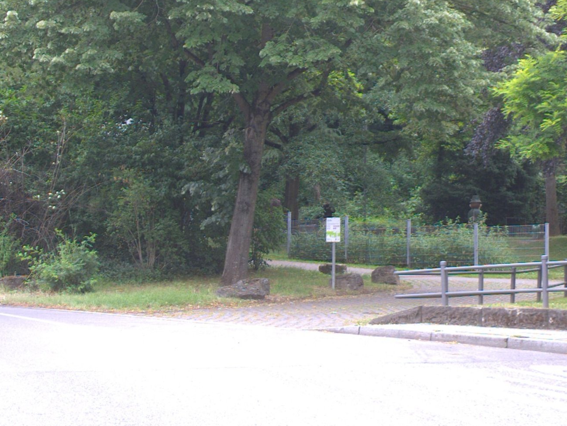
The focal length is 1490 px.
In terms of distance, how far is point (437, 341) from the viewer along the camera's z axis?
18670mm

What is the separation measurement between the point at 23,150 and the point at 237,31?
8.23 meters

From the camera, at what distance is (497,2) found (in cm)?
3017

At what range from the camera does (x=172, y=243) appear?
33164 millimetres

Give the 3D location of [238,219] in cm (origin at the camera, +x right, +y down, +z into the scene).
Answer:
(-96, 15, 3155)

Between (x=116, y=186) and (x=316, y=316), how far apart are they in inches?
434

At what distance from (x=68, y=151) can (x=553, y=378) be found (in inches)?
826

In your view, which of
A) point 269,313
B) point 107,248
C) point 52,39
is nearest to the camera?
point 269,313

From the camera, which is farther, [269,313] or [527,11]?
[527,11]

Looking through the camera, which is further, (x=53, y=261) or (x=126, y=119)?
(x=126, y=119)

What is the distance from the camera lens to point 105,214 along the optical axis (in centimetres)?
3354

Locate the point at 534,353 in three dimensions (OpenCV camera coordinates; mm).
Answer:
(2904, 1610, 17221)

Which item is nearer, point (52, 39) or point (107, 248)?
point (52, 39)

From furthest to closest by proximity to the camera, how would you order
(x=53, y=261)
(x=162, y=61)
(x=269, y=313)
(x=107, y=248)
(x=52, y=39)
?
(x=107, y=248) > (x=162, y=61) > (x=53, y=261) > (x=52, y=39) > (x=269, y=313)

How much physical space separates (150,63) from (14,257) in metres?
5.02

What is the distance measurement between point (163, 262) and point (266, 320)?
1029cm

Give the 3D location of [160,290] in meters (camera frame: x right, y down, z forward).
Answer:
(-2.35, 1.47, 28.53)

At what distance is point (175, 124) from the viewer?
36376mm

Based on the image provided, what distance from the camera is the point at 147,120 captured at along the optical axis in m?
38.3

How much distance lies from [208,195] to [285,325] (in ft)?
32.0

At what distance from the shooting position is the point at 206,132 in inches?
1469

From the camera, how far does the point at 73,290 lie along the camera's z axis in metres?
28.0

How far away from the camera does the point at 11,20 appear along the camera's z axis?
27417 millimetres
